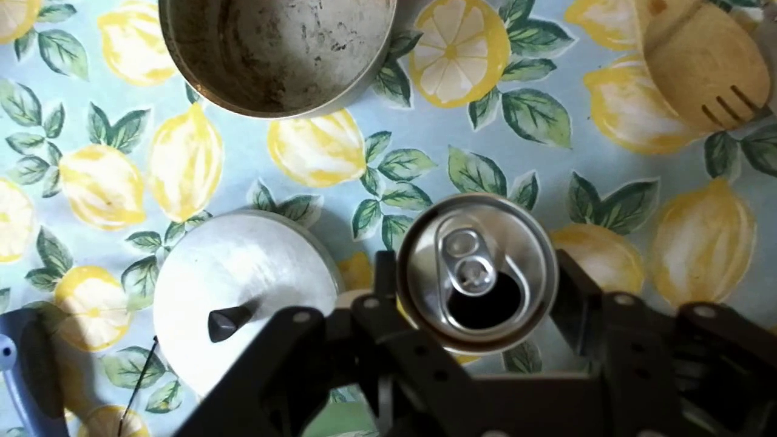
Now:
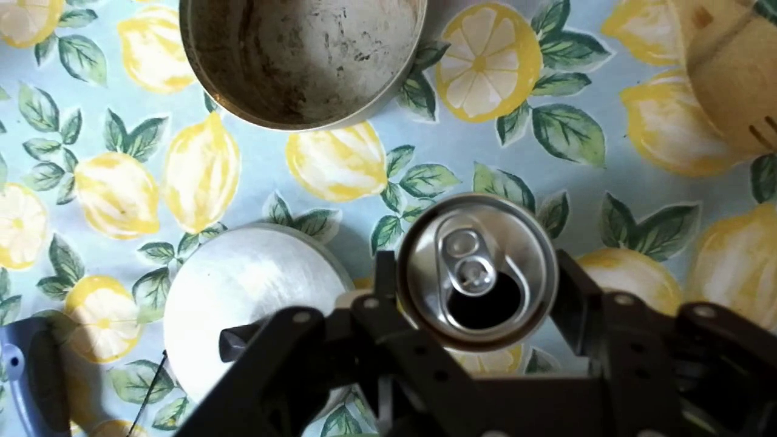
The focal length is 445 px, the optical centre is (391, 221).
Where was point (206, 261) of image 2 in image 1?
[193, 248]
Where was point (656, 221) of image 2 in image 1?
[619, 197]
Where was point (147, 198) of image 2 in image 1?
[133, 189]
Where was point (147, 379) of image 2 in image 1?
[139, 364]
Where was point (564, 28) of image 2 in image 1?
[530, 16]
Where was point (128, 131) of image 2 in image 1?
[112, 123]
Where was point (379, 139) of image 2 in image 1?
[357, 126]
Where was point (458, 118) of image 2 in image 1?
[432, 104]
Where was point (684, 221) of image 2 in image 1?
[644, 197]
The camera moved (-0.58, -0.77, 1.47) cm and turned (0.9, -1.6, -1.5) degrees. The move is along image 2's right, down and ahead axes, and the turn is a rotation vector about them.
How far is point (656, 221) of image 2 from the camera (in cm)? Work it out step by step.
Match in image 1: (619, 197)
Lens distortion: small
With the camera's turn undone = (619, 197) rotated by (-0.9, 1.6, 1.5) degrees = (635, 210)
Parallax in x = 635 - 656 = -21 px
Pixels from centre = 635 - 391 = 244 px
Depth = (focal length × move right - pixels from centre × move ahead) / parallax = (445 × (-0.58) - 244 × 1.47) / (-21) = (-258.1 - 358.68) / (-21) = -616.78 / (-21) = 29.4 cm
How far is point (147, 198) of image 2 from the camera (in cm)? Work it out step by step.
Match in image 1: (133, 189)
Lens distortion: small
With the camera's turn undone = (133, 189) rotated by (-0.9, 1.6, 1.5) degrees = (150, 190)
Parallax in y = 190 - 198 = -8 px, too small to triangulate
Depth ≈ 35.7 cm
